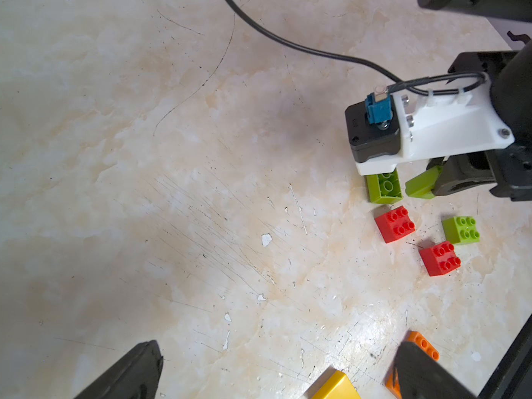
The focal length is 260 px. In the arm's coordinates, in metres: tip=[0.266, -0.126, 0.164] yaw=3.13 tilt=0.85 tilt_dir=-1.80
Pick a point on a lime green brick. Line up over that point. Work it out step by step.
Lime green brick: pixel (385, 189)
Going straight down, the gripper lands at: (233, 331)
Gap right in the image ≈ 0.172 m
Gap up in the image ≈ 0.143 m
Image right, in the arm's axes = (cos(yaw), sin(yaw)) = (cos(3.13), sin(3.13)) = (-1.000, 0.012)
Image up, in the arm's axes = (-sin(yaw), cos(yaw)) = (-0.012, -1.000)
Move = gap right × image right + gap up × image up = 0.172 × (-1.000, 0.012) + 0.143 × (-0.012, -1.000) = (-0.174, -0.141) m
New position = tip + move = (0.266, -0.126) + (-0.174, -0.141) = (0.092, -0.267) m
Length of the move = √((-0.174)² + (-0.141)²) = 0.224 m
Lined up before the move (within 0.02 m)? 0.224 ≥ 0.02, so no
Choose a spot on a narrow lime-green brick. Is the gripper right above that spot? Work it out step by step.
Narrow lime-green brick: pixel (461, 234)
Going straight down, the gripper lands at: (233, 331)
Gap right in the image ≈ 0.274 m
Gap up in the image ≈ 0.098 m
Image right, in the arm's axes = (cos(yaw), sin(yaw)) = (cos(3.13), sin(3.13)) = (-1.000, 0.012)
Image up, in the arm's axes = (-sin(yaw), cos(yaw)) = (-0.012, -1.000)
Move = gap right × image right + gap up × image up = 0.274 × (-1.000, 0.012) + 0.098 × (-0.012, -1.000) = (-0.275, -0.095) m
New position = tip + move = (0.266, -0.126) + (-0.275, -0.095) = (-0.009, -0.221) m
Length of the move = √((-0.275)² + (-0.095)²) = 0.291 m
Lined up (within 0.02 m)? 0.291 ≥ 0.02, so no
